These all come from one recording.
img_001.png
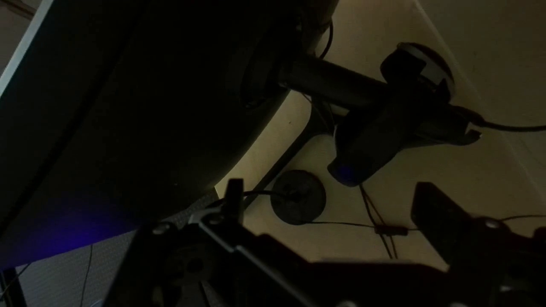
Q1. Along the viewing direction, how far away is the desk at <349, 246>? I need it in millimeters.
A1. 649

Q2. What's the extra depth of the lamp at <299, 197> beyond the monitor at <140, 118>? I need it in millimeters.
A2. 387

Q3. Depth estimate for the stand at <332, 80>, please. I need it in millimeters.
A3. 345

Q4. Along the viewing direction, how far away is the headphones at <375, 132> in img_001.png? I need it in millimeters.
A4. 344

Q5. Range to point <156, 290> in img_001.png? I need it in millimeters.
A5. 82

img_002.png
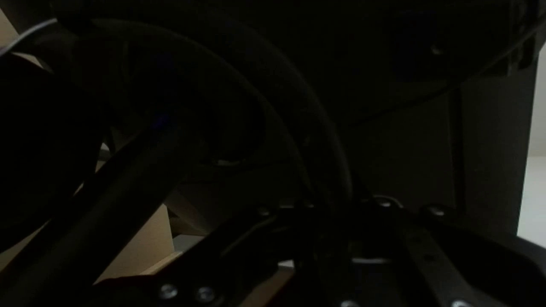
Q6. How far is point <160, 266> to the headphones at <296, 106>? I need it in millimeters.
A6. 577

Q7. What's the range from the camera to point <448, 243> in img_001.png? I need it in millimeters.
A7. 131

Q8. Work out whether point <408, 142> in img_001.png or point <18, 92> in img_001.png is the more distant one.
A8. point <408, 142> in img_001.png

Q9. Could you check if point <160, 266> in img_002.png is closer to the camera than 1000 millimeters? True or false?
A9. true

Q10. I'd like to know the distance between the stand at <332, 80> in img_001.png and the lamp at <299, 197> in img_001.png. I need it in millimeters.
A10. 378

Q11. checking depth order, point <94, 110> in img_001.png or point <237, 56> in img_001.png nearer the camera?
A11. point <94, 110> in img_001.png

